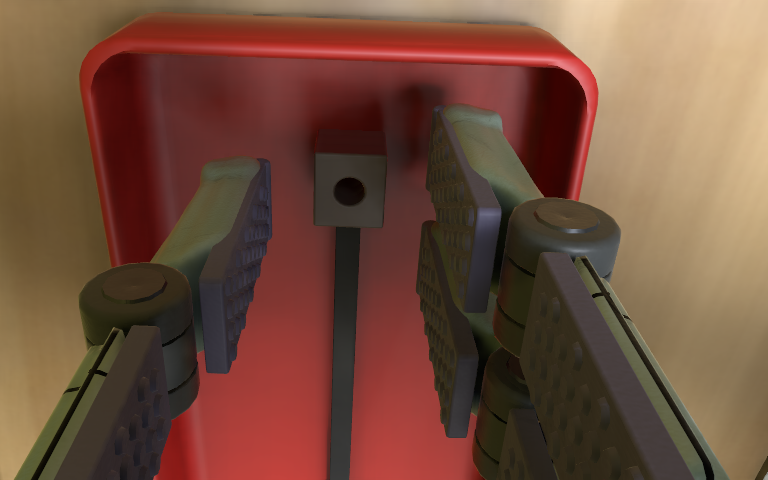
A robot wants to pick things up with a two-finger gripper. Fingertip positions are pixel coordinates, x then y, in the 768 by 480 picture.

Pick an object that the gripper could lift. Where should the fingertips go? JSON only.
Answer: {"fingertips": [[265, 167], [430, 169]]}

